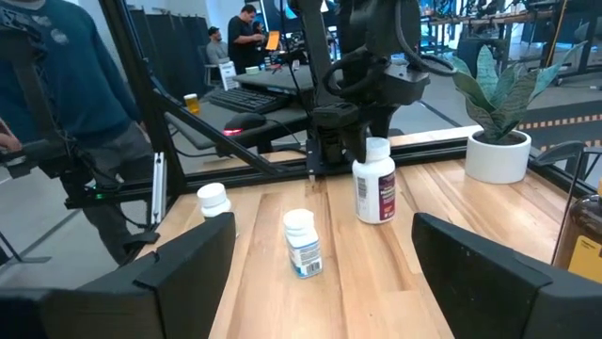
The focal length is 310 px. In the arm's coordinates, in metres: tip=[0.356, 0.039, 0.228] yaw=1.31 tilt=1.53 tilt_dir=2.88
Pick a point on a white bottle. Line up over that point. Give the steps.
White bottle: pixel (375, 181)
Spot straight below the gripper: below the picture
Error right in the picture ≈ 0.084 m
Error up in the picture ≈ 0.322 m
Picture right, in the arm's axes = (cos(yaw), sin(yaw)) = (cos(1.31), sin(1.31)) = (0.258, 0.966)
Picture up, in the arm's axes = (-sin(yaw), cos(yaw)) = (-0.966, 0.258)
Move = error right × picture right + error up × picture up = 0.084 × (0.258, 0.966) + 0.322 × (-0.966, 0.258) = (-0.289, 0.164) m
Target = tip + move = (0.356, 0.039) + (-0.289, 0.164) = (0.067, 0.203) m
Distance to move = √((-0.289)² + 0.164²) = 0.332 m
Lined up before the move (within 0.02 m)? 0.332 ≥ 0.02, so no
